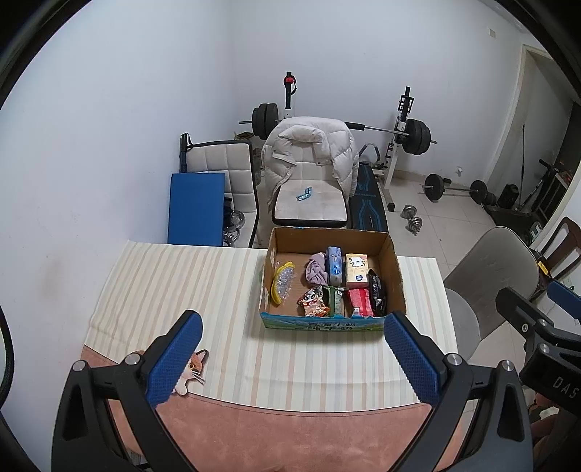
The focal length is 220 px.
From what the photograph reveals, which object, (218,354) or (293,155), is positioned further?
(293,155)

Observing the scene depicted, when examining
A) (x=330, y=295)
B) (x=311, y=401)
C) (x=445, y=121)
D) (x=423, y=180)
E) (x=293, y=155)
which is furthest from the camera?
(x=423, y=180)

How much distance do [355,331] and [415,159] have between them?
2261 millimetres

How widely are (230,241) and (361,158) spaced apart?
5.416ft

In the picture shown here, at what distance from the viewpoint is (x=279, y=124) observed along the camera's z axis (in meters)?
1.23

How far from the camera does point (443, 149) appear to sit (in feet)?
6.18

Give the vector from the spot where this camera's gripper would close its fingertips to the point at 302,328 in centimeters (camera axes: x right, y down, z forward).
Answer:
(2.3, 16.6, 38.8)

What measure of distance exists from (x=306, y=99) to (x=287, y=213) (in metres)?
1.25

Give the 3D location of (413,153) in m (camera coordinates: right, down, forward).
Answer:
(1.028, -0.791, 1.595)

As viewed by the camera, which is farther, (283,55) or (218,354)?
(283,55)

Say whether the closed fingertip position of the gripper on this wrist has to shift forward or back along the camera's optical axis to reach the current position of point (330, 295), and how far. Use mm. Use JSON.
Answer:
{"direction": "forward", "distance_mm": 411}

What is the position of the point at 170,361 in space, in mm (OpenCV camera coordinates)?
(-51, 49, 74)

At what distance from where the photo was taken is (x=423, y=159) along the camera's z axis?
2043 mm

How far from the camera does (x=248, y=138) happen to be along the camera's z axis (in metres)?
1.80

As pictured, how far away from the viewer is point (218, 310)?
22.57 inches

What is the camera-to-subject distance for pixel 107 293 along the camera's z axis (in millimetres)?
573

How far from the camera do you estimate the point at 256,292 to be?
2.004 ft

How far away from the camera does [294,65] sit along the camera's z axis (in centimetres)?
147.5

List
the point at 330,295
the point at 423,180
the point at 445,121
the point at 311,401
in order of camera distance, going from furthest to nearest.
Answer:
the point at 423,180
the point at 445,121
the point at 330,295
the point at 311,401

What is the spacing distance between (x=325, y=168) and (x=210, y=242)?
0.86 metres

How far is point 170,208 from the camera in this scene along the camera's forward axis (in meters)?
1.02

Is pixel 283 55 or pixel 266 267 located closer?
pixel 266 267

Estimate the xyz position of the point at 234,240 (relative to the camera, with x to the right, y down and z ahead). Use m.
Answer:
(-0.301, -0.024, 1.130)

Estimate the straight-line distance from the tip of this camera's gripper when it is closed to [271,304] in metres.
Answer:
0.47

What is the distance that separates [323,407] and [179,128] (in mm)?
1330

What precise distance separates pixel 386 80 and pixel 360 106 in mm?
383

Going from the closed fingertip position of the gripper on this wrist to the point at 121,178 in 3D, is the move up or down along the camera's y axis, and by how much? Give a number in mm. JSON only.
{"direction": "up", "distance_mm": 292}
